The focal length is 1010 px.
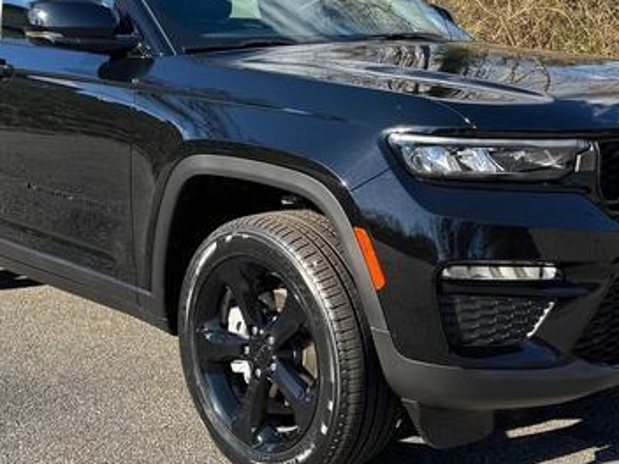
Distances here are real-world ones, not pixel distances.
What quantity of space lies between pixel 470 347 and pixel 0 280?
12.0 ft

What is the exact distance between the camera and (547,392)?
277 centimetres

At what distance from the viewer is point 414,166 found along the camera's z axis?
271 cm

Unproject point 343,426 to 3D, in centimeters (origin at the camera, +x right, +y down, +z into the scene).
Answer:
(10, 55, 295)

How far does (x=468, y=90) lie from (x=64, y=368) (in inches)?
88.5

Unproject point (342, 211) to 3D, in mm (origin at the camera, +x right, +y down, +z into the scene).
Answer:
(91, -57, 2831)

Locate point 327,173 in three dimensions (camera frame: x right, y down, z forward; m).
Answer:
(0.05, -0.17, 2.85)

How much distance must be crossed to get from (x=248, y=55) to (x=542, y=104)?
3.75 ft

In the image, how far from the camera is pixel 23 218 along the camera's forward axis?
13.5 ft

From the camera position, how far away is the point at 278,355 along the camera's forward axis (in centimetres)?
317

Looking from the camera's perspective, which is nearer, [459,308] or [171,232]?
[459,308]

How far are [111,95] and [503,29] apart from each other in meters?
8.50

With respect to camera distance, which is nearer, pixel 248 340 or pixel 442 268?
pixel 442 268

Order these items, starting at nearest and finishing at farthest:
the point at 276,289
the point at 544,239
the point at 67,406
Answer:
the point at 544,239
the point at 276,289
the point at 67,406

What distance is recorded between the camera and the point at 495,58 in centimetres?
363

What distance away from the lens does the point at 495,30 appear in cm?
1147

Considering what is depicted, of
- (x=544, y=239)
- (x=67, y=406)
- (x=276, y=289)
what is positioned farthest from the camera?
(x=67, y=406)

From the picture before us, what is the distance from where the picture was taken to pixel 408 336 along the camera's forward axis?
276 centimetres

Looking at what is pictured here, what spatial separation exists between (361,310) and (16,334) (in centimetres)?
236

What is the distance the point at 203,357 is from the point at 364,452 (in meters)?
0.65

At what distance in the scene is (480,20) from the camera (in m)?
11.6

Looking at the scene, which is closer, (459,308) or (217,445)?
(459,308)

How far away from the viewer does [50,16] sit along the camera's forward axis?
3414 mm
